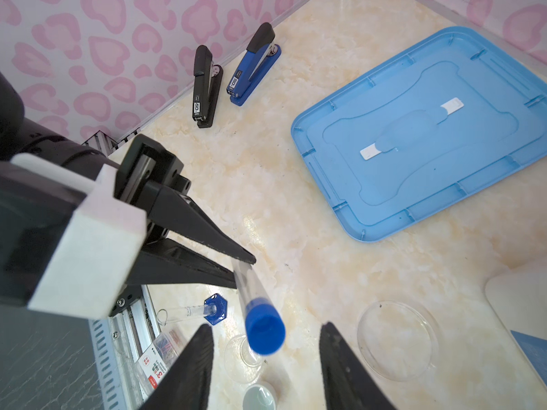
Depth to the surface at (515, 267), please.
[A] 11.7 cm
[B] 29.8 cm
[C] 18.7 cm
B
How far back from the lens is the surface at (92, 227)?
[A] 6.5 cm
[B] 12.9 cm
A
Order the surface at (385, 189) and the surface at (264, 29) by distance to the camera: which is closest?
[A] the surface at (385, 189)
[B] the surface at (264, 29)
A
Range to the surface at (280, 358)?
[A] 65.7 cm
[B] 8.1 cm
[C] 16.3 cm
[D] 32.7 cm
D
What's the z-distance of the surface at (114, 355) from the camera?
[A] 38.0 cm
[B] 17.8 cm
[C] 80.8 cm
A
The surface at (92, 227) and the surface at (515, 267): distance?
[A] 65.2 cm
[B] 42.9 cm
B
